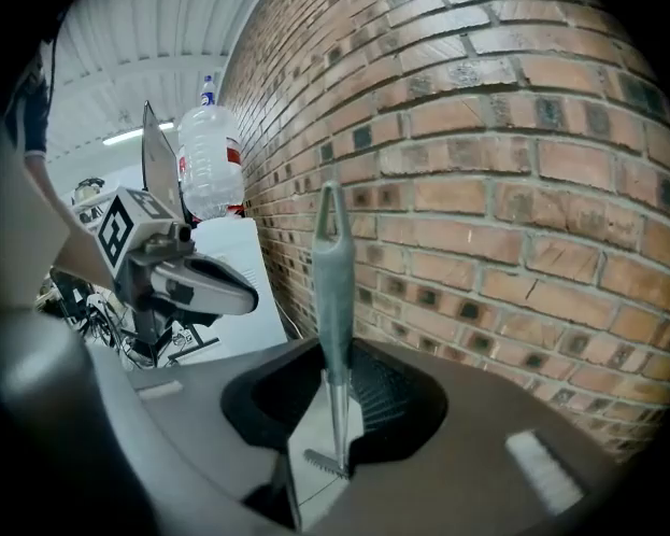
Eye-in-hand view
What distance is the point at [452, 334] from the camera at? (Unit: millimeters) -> 257 mm
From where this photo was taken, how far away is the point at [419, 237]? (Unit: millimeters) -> 254 mm
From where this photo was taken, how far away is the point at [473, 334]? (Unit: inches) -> 8.8 in
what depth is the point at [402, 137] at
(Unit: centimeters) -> 20.9 cm
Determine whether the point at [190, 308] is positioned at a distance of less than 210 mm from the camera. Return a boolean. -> true
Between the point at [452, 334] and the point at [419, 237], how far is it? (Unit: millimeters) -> 194 mm
